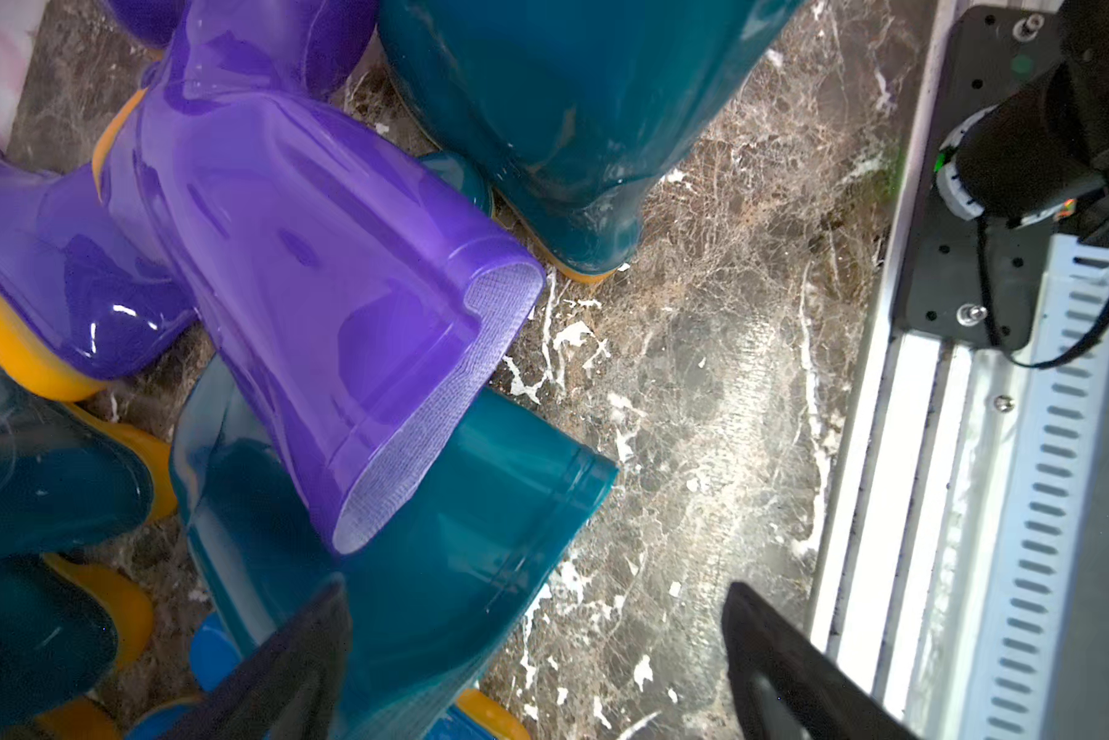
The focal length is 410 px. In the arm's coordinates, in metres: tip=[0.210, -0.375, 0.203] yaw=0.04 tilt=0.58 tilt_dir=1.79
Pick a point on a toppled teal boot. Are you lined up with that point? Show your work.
Toppled teal boot: at (455, 544)
Going straight down, the gripper lands at: (556, 514)
Offset right in the picture ≈ -0.046 m
Offset up in the picture ≈ -0.014 m
Picture right, in the arm's axes = (cos(yaw), sin(yaw)) = (cos(0.04), sin(0.04)) = (0.999, 0.040)
Picture up, in the arm's axes = (-sin(yaw), cos(yaw)) = (-0.040, 0.999)
Move = offset right * picture right + offset up * picture up = -0.046 * (0.999, 0.040) + (-0.014) * (-0.040, 0.999) = (-0.045, -0.016) m
Goal = tip + move = (0.210, -0.375) + (-0.045, -0.016) = (0.165, -0.391) m
Length of the move = sqrt((-0.045)^2 + (-0.016)^2) = 0.048 m
Lined up (within 0.02 m)? 0.048 >= 0.02, so no
